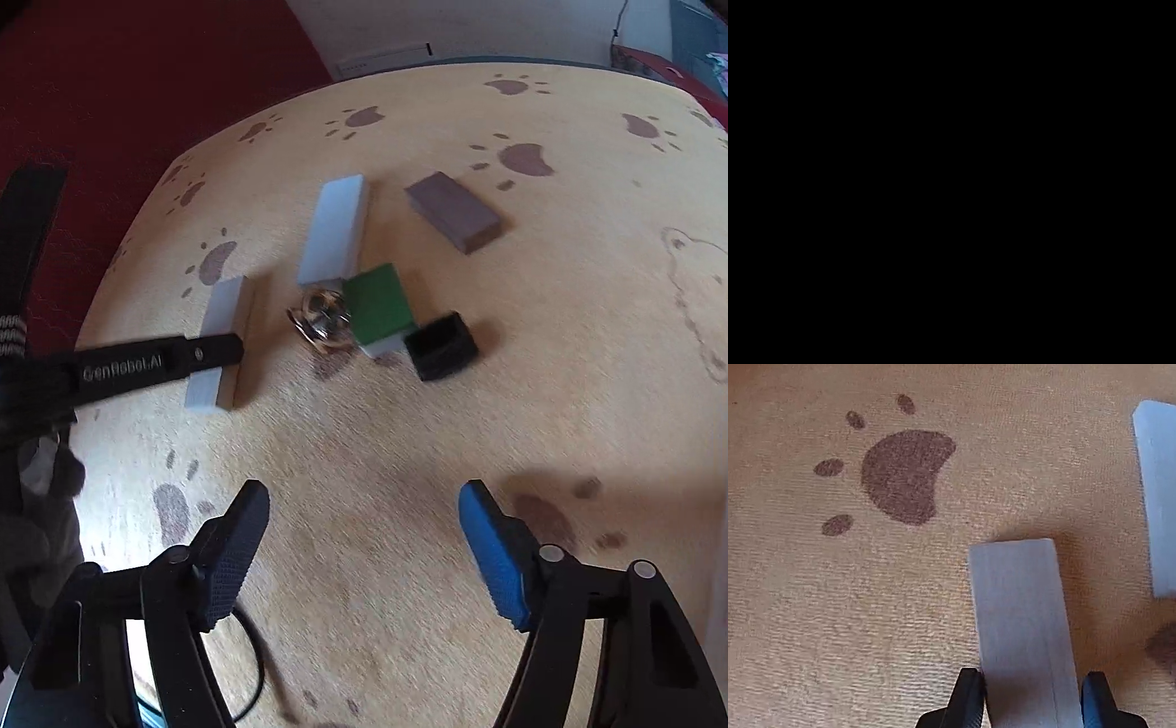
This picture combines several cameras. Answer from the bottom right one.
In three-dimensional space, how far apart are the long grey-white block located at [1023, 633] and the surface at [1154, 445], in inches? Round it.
4 in.
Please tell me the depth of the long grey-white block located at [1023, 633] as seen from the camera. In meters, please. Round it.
0.12 m.
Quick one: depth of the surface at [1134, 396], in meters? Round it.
0.17 m.
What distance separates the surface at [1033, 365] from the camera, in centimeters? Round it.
17 cm.
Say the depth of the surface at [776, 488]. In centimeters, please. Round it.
16 cm.
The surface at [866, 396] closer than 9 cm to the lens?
No.
